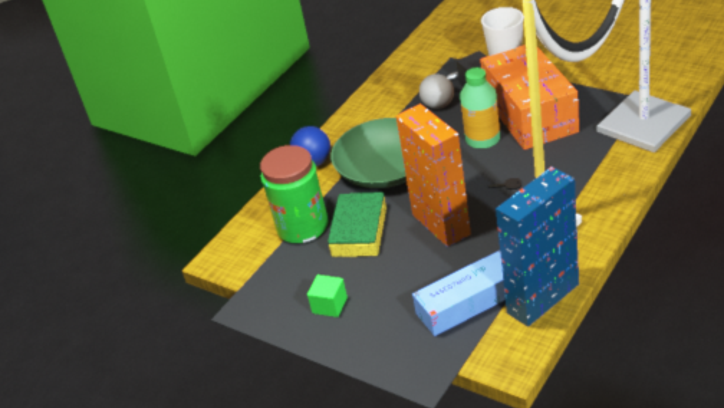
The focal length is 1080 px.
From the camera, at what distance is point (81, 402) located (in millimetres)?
2517

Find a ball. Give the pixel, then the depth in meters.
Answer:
(435, 91), 1.719 meters

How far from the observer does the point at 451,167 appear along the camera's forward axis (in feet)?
4.690

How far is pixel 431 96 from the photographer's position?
1.723 meters

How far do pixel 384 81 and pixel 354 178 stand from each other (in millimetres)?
311

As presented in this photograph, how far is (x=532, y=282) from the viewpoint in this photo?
1.336m

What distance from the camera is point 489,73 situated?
5.551 ft

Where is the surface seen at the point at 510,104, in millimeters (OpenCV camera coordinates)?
(226, -152, 1634)

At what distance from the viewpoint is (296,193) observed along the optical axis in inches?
58.94

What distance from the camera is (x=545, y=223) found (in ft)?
4.260

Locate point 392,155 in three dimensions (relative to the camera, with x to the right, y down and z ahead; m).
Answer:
(0.048, -0.075, 1.677)

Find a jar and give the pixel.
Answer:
(293, 194)

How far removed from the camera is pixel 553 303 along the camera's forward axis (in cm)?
139.5

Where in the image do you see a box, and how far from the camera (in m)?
(461, 295), 1.381 m

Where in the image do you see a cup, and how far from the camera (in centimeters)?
[503, 29], 172.2 centimeters

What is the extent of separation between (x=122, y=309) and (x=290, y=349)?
4.665 ft

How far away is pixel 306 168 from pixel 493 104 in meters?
0.320

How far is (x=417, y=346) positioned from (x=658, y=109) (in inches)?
22.35
